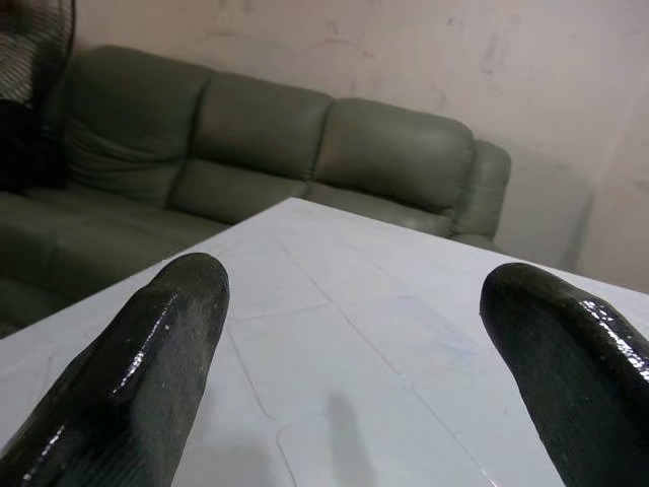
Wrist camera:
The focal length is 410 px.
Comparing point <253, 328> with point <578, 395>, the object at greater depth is point <253, 328>.
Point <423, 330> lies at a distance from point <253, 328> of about 16.1 cm.
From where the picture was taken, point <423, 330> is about 38.5 cm away.
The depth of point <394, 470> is 21.9 cm.
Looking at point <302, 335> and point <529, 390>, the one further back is point <302, 335>.
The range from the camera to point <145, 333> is 6.4 cm.
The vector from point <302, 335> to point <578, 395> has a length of 26.9 cm.
